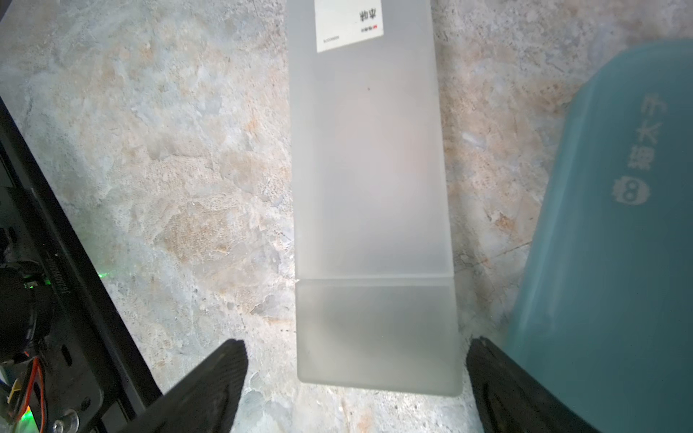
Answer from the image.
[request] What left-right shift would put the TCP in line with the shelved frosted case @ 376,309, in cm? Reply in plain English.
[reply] The lateral offset of the shelved frosted case @ 376,309 from the gripper fingertips is 1.1 centimetres to the right.
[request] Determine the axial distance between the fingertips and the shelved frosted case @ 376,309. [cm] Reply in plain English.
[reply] Ignoring sideways offset, the shelved frosted case @ 376,309 is ahead of the fingertips along the gripper's axis by 2.3 centimetres.
